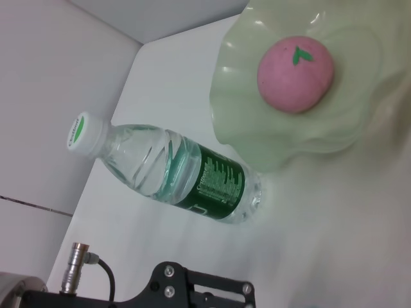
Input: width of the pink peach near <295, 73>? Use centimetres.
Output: 6.1
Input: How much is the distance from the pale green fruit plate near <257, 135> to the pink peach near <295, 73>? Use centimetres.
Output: 6.6
